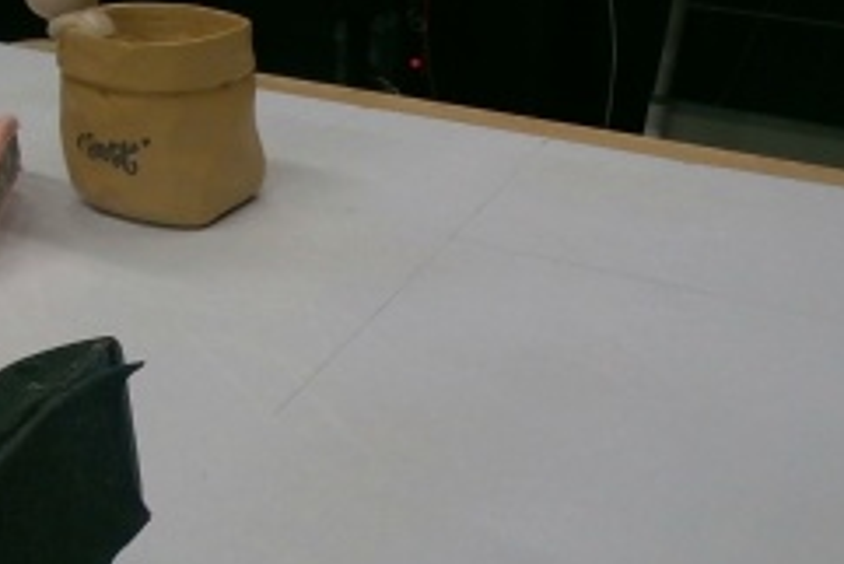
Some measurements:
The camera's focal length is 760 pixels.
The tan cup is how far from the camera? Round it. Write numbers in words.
thirty centimetres
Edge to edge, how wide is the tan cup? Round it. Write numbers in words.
eight centimetres
